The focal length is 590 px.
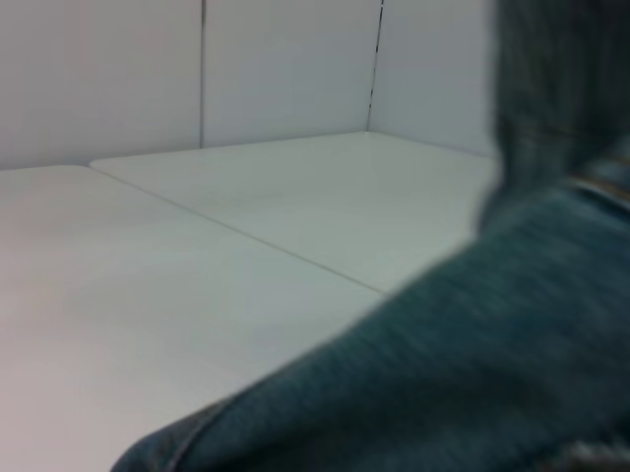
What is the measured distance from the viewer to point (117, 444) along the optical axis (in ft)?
0.884

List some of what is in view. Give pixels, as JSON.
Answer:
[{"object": "denim", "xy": [472, 374]}]

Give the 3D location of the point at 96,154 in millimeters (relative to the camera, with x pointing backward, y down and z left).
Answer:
(-779, -108, 291)

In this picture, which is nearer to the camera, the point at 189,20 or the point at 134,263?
the point at 134,263

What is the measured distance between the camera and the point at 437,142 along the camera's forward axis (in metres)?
1.053

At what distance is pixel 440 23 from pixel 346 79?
0.598 ft

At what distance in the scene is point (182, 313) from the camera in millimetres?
394

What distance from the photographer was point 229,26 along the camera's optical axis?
2.808 ft

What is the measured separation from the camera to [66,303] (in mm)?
393

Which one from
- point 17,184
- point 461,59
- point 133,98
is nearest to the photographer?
point 17,184

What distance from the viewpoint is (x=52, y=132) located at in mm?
729

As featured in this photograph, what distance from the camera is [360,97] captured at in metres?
1.101

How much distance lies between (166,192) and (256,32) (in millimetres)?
350

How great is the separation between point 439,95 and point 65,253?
73.9cm

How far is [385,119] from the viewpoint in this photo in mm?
1114

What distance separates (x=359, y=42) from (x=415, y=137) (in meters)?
0.193

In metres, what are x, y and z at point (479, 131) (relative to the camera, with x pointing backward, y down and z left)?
(-0.997, -0.178, -0.264)

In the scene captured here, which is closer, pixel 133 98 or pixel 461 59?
pixel 133 98
